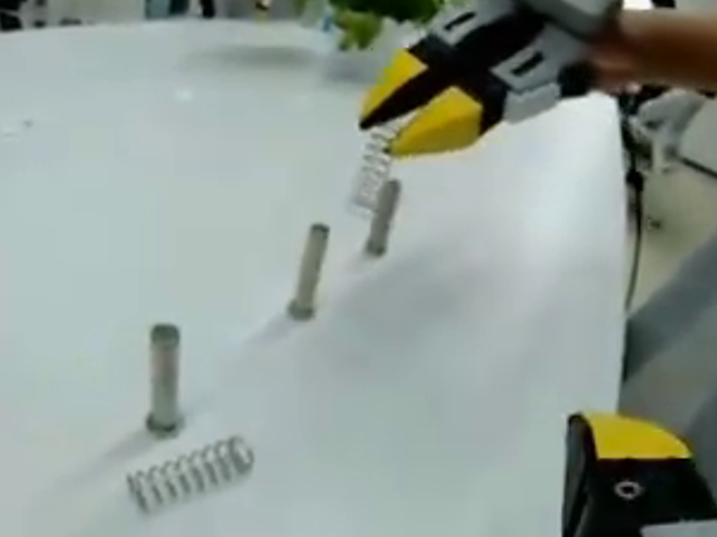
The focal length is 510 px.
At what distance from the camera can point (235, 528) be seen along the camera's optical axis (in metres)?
0.18

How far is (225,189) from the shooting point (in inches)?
16.32

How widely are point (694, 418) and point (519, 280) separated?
0.18 meters

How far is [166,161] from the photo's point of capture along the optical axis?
43.9cm

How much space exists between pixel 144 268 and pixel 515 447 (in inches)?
9.49

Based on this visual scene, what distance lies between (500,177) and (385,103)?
0.38 meters

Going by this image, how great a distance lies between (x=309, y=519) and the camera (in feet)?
0.62

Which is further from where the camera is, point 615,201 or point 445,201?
point 615,201

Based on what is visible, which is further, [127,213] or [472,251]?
[472,251]

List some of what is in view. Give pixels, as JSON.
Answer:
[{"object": "held spring", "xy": [371, 165]}]

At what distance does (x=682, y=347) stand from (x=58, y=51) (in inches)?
39.25

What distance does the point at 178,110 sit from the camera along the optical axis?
568mm

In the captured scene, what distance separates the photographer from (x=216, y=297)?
0.970 ft

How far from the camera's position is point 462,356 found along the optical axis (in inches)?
11.75

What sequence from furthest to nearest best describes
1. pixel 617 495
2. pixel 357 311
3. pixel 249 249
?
pixel 249 249 > pixel 357 311 > pixel 617 495

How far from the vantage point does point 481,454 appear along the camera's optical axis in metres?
0.24

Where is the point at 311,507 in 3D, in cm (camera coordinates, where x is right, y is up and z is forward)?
(-1.6, -10.1, 19.5)

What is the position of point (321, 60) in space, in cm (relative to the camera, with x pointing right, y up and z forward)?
(-7.3, 43.9, 100.8)
